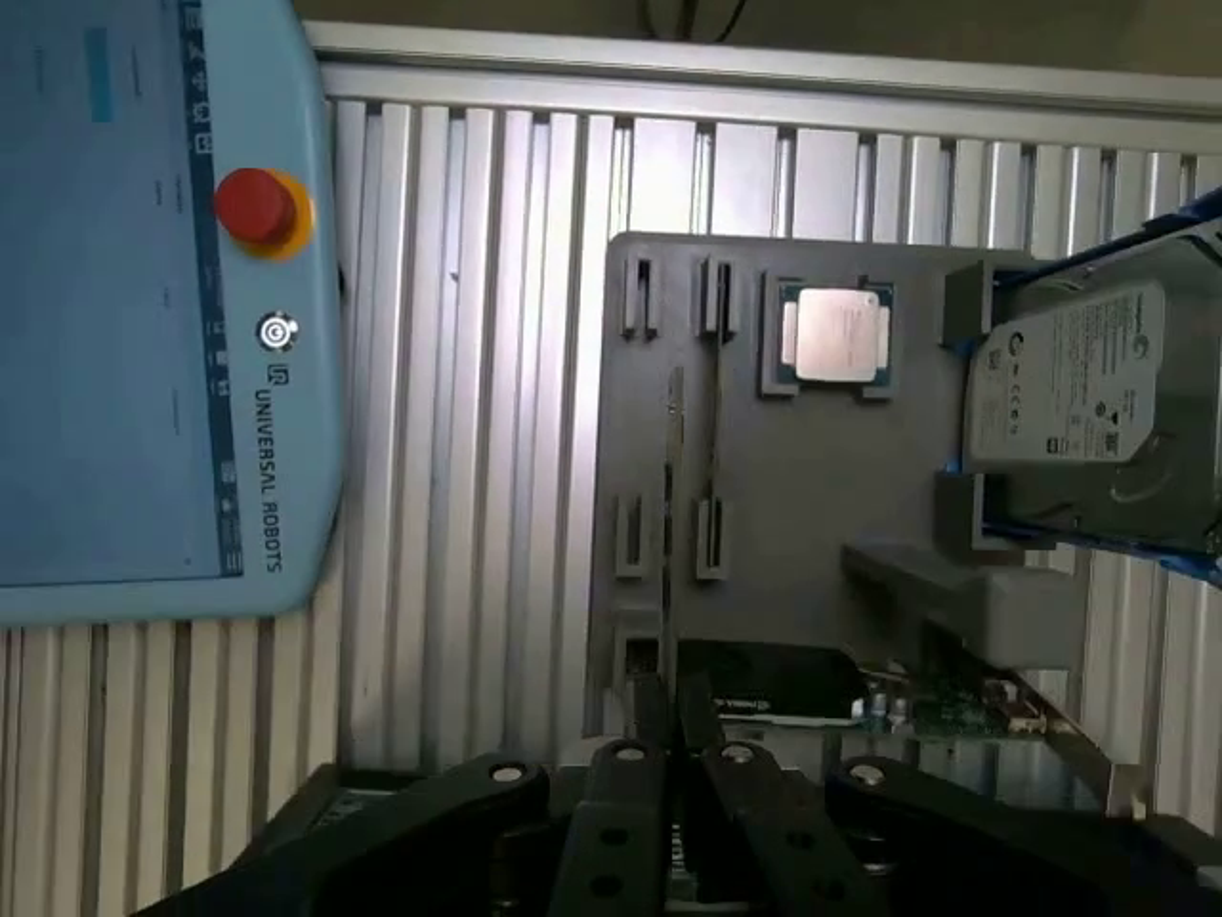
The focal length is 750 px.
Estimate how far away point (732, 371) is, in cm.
35.6
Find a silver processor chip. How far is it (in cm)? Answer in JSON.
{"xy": [841, 335], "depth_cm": 34.3}
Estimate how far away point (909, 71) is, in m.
0.362
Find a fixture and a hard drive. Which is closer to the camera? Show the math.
Fixture: at (802, 497), depth ≈ 35.7 cm
Hard drive: at (1070, 383), depth ≈ 27.8 cm
Comparison: 27.8 < 35.7
Closer to the camera: hard drive
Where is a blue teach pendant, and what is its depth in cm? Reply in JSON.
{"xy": [153, 306], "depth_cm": 32.2}
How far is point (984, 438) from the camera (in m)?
0.334
